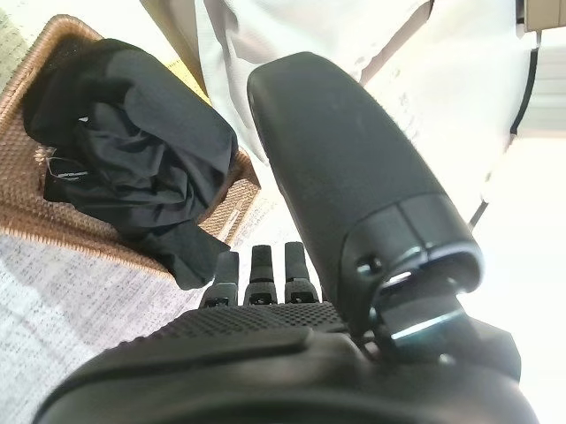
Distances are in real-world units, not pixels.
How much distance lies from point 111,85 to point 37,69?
0.327ft

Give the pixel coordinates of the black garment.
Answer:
[133, 168]

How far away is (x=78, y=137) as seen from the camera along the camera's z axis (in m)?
0.43

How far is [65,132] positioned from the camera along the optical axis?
17.12 inches

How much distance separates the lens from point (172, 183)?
1.658ft

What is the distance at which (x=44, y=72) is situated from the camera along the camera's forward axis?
0.40 meters

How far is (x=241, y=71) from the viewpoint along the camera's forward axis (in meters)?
0.51

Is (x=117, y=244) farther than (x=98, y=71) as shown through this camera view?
Yes

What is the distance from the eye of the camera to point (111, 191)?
0.48m

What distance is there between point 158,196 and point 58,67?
24.2 cm

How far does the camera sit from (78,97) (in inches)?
16.40

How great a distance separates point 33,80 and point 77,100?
0.06 metres

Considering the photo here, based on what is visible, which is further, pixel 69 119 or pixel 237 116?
pixel 237 116

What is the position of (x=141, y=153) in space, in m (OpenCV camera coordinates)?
(-0.237, -0.093, 0.461)

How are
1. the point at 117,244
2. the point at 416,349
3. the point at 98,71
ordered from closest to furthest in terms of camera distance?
1. the point at 416,349
2. the point at 98,71
3. the point at 117,244

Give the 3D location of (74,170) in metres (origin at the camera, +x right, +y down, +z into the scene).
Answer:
(-0.363, -0.066, 0.475)

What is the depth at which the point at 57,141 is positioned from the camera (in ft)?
1.45

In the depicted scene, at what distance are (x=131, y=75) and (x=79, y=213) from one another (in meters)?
0.29
